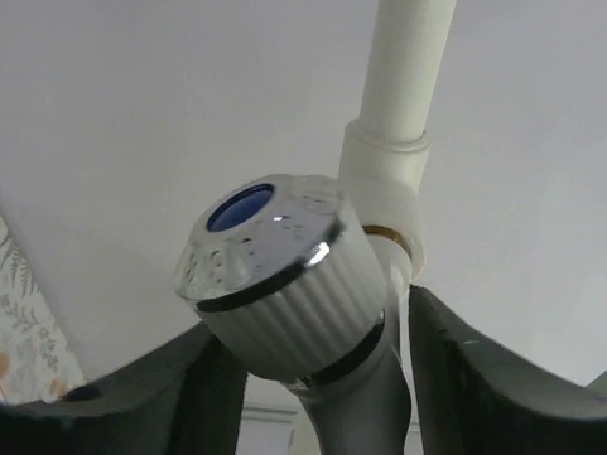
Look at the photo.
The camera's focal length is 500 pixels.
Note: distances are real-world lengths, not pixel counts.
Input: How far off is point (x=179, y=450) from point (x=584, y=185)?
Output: Straight line: 55.5 cm.
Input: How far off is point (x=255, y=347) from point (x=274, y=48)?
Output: Straight line: 37.7 cm.
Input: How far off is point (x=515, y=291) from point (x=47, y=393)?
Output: Straight line: 72.2 cm.
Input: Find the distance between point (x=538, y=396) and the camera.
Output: Approximately 6.6 cm.
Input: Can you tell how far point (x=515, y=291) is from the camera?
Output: It's about 67.1 cm away.
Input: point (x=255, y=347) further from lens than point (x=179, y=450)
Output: Yep.
